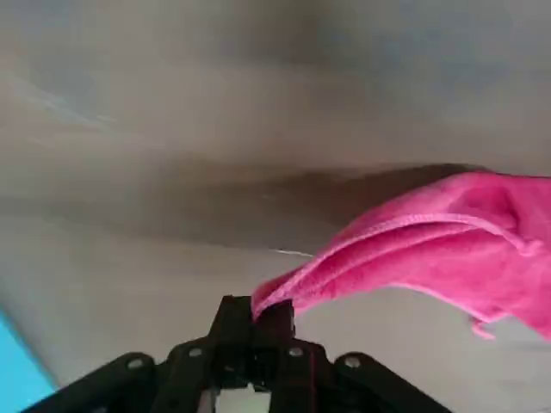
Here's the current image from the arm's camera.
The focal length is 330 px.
- How far away does point (x=342, y=43) sit from the point where this was shot?
- 18.6 centimeters
- Compute the depth of point (x=420, y=175) in camera coordinates.
- 23.1 centimeters
- From the camera, how far is point (x=97, y=268)?
- 28.8 centimeters
